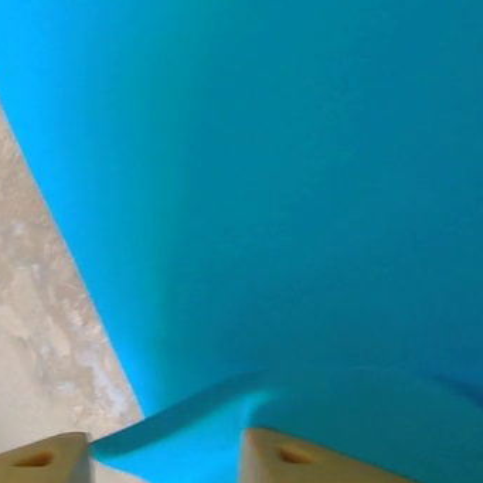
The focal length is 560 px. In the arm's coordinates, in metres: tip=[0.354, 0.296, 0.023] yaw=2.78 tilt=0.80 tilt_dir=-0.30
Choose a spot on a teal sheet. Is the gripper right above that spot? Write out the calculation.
Teal sheet: at (319, 143)
Spot straight below the gripper: (168, 455)
Gap right in the picture ≈ 0.016 m
Gap up in the picture ≈ 0.056 m
Picture right, in the arm's axes = (cos(yaw), sin(yaw)) = (cos(2.78), sin(2.78)) = (-0.935, 0.354)
Picture up, in the arm's axes = (-sin(yaw), cos(yaw)) = (-0.354, -0.935)
Move = gap right × picture right + gap up × picture up = 0.016 × (-0.935, 0.354) + 0.056 × (-0.354, -0.935) = (-0.035, -0.047) m
New position = tip + move = (0.354, 0.296) + (-0.035, -0.047) = (0.319, 0.249) m
Distance to move = √((-0.035)² + (-0.047)²) = 0.059 m
Lined up (within 0.02 m)? 0.059 ≥ 0.02, so no
